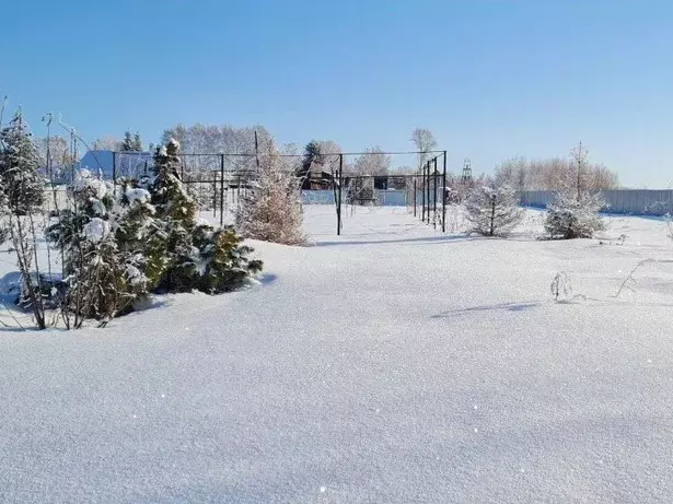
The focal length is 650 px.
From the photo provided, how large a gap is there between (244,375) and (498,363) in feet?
4.41

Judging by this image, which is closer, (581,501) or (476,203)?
(581,501)

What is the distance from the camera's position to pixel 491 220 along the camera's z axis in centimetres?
1362

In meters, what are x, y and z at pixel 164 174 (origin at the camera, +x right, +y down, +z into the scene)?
(-1.61, -0.74, 6.41)

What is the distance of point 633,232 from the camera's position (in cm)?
1597

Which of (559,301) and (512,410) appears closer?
(512,410)

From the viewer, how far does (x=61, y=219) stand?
5.29m

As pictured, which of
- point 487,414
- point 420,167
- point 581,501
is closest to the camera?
point 581,501

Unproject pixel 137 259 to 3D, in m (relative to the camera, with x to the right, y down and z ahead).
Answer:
(-1.48, 0.06, 5.09)

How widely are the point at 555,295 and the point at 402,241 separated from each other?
7.39 metres

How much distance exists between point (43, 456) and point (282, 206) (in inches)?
361

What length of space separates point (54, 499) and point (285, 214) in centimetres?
943

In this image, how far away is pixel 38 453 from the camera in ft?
8.42

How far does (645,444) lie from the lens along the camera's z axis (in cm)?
233

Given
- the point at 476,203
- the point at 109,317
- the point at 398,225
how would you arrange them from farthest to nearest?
the point at 398,225
the point at 476,203
the point at 109,317

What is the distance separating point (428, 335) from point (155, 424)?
6.16 feet

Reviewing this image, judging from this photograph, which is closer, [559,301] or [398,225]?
[559,301]

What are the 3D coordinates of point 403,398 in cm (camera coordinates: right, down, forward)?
(31, 68, 297)

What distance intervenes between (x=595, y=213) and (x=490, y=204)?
7.39 feet

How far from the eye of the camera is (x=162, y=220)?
19.1 ft

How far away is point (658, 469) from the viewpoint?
84.4 inches

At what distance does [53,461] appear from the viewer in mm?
2488

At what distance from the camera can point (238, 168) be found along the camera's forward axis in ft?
59.9
